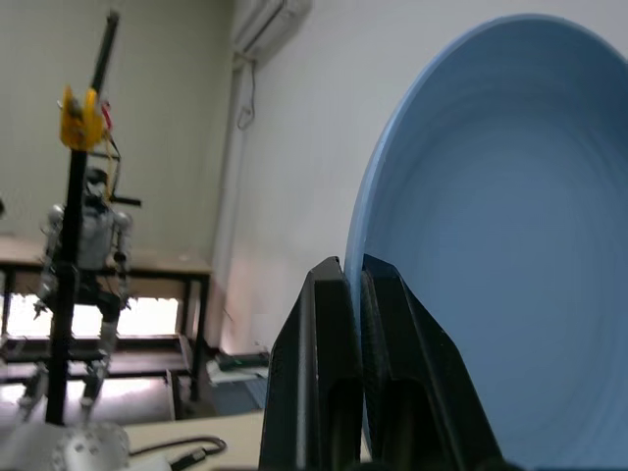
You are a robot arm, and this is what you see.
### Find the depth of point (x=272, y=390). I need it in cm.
6.5 centimetres.

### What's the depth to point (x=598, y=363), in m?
0.160 metres.

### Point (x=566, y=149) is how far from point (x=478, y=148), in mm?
46 millimetres.

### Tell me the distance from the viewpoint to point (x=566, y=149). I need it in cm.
15.2 centimetres.

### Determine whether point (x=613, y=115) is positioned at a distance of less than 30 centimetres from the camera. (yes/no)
Yes.

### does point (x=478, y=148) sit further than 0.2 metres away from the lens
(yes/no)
No.

